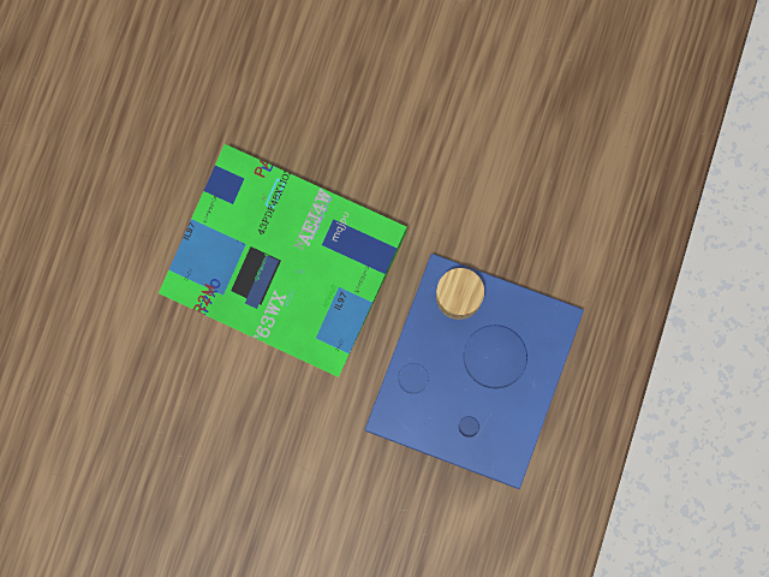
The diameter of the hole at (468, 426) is 1.3 centimeters.
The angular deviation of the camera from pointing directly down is 9°.
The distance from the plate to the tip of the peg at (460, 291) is 2.2 centimeters.
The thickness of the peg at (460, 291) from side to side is 2.9 centimeters.
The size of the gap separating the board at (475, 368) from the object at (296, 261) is 2.1 centimeters.
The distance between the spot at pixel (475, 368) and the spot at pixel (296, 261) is 13.2 centimeters.
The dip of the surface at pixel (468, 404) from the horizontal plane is 0°.
